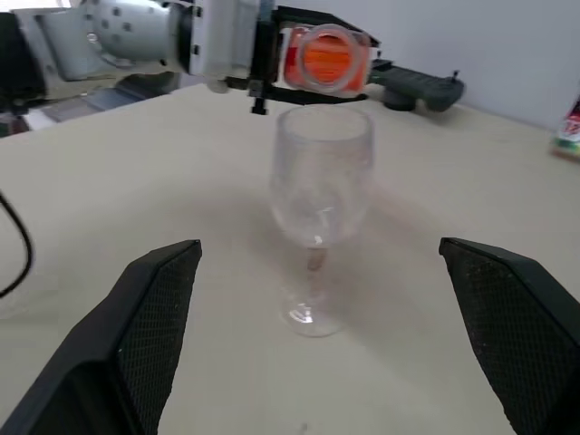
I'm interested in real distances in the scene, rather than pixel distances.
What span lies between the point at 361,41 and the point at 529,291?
218 millimetres

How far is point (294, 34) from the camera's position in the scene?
0.233 meters

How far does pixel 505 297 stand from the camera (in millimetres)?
74

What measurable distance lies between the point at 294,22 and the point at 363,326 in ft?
0.796

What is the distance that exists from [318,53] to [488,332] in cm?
20.6

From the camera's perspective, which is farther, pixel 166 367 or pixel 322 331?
pixel 322 331

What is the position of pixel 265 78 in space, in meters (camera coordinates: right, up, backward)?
(-0.015, 0.103, -0.262)

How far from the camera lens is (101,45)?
0.877 ft

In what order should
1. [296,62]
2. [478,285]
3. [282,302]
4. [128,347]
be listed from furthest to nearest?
1. [282,302]
2. [296,62]
3. [478,285]
4. [128,347]

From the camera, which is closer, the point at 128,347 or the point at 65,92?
the point at 128,347

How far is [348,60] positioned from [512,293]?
20.5cm

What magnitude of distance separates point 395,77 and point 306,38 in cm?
48.6

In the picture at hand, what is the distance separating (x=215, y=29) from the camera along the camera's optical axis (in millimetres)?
231

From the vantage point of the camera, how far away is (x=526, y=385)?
0.220 ft

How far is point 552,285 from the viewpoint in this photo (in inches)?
2.72

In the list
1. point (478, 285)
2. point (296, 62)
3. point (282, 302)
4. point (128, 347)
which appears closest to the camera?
point (128, 347)

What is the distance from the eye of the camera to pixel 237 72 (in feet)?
0.829

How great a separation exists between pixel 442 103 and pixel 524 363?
23.81 inches

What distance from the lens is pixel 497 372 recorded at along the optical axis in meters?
0.076

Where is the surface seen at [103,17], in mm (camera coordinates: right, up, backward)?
(-133, 146, -257)

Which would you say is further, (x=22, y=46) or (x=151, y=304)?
(x=22, y=46)

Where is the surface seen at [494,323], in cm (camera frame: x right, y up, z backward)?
(4.6, -2.3, -7.7)

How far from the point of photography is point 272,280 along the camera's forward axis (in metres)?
0.339
